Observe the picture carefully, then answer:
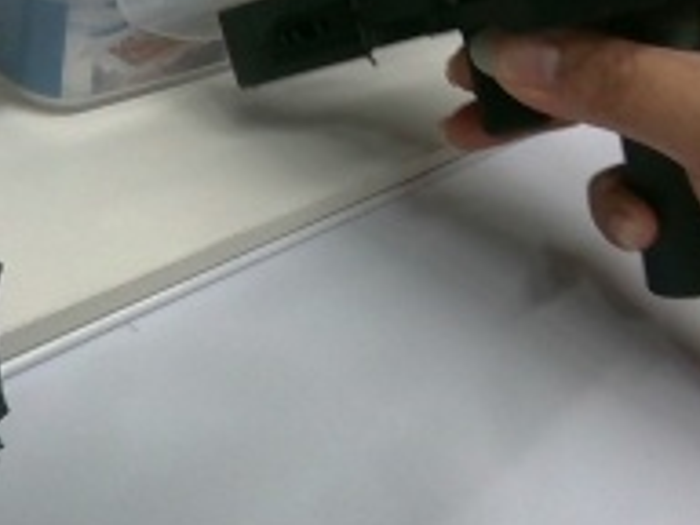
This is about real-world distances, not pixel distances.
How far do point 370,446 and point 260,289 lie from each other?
0.05 meters

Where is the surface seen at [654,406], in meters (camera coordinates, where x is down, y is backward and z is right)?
(0.040, -0.227, 0.084)

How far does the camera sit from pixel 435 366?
0.703 feet

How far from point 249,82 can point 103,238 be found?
6.3 centimetres

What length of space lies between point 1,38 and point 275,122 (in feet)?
0.28

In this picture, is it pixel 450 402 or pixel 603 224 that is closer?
pixel 450 402

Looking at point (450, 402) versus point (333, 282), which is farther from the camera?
point (333, 282)

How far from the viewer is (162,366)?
187mm

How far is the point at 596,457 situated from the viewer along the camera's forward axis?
0.21 metres

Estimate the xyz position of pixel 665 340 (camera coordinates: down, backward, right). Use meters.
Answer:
(0.024, -0.251, 0.097)

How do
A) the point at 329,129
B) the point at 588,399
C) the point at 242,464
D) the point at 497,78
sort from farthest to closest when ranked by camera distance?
the point at 329,129 > the point at 588,399 > the point at 497,78 > the point at 242,464

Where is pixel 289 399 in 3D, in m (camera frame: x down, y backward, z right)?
(0.033, -0.191, -0.015)

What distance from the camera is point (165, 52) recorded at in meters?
0.23

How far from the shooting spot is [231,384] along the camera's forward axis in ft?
0.62

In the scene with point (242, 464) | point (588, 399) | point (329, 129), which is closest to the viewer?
point (242, 464)

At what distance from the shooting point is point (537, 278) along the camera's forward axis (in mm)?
256

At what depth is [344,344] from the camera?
210 millimetres

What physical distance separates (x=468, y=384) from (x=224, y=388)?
0.07 meters

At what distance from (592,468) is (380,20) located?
12.5cm

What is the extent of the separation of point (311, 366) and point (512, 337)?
0.06m

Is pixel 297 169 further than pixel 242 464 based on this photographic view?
Yes

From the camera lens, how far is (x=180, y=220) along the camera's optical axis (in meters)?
0.21

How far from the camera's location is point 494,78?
0.20 meters
